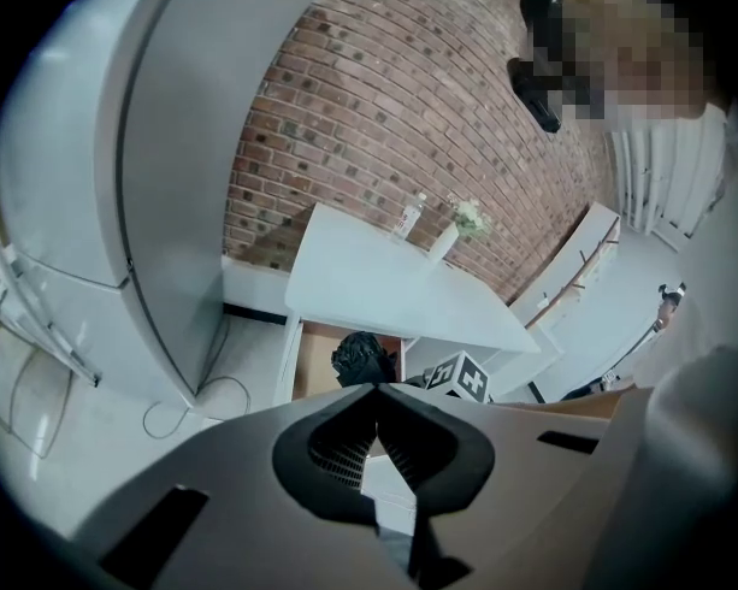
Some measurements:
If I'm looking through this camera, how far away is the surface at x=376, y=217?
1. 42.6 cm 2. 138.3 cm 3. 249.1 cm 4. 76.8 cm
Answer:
4
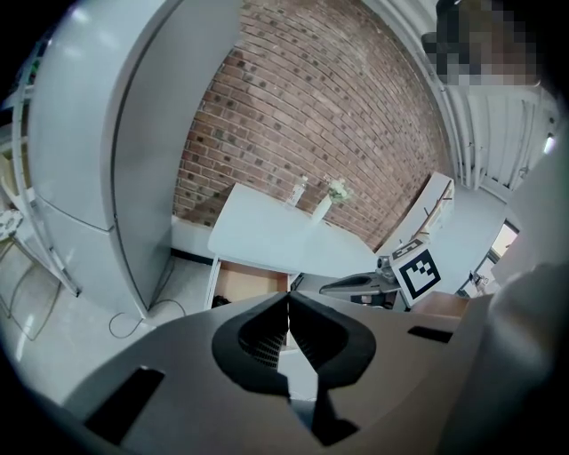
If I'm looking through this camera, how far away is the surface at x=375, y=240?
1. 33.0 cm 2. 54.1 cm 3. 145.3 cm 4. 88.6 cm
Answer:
3
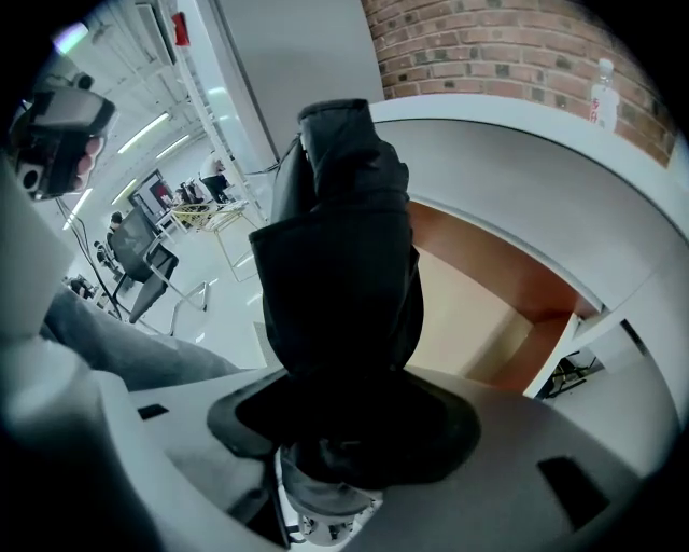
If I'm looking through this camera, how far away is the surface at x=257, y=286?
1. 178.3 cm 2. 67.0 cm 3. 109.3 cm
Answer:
3
